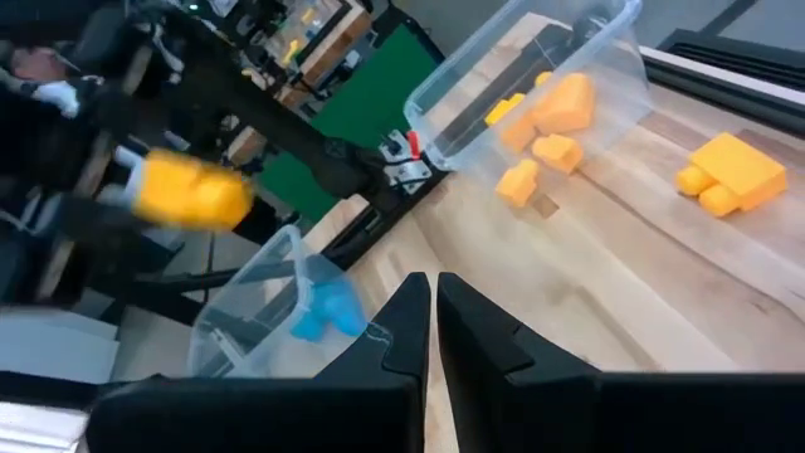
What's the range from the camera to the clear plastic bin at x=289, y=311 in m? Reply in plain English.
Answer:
The depth is 0.728 m.
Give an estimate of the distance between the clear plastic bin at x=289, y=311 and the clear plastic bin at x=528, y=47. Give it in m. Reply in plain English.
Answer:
0.578 m or so.
